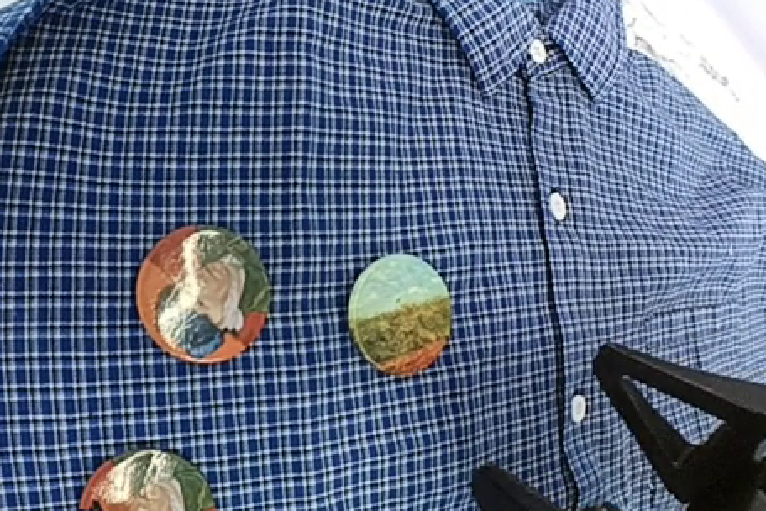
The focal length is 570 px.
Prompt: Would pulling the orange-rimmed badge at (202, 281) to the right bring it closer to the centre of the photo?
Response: yes

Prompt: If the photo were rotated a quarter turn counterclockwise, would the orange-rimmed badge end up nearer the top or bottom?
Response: bottom

